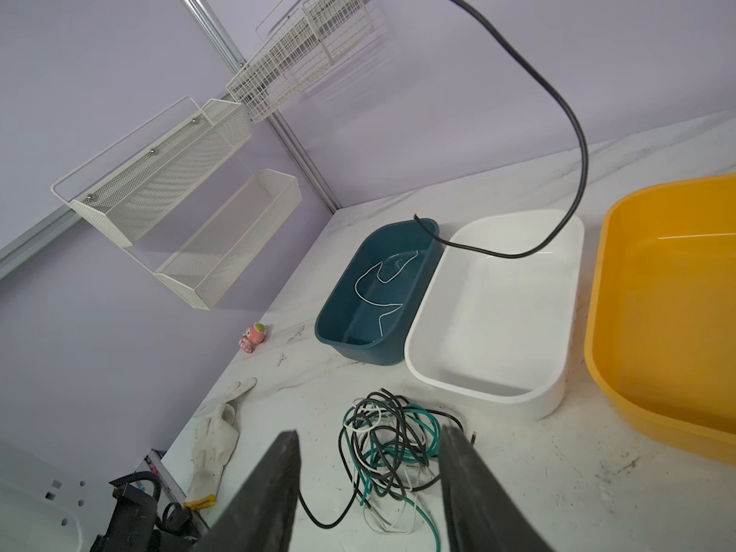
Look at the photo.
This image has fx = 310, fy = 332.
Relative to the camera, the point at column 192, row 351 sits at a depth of 69.5 cm.
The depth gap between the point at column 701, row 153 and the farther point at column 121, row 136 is 19.5 cm.
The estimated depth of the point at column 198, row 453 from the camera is 52.7 cm.
